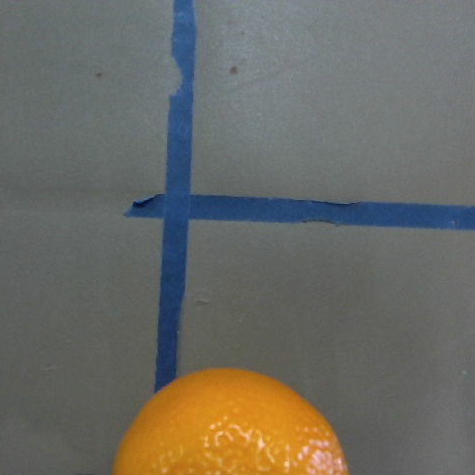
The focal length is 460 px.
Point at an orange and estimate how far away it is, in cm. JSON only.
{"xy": [225, 421], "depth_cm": 12.7}
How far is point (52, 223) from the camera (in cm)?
17.9
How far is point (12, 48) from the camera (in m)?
0.184
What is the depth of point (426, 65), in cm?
19.0
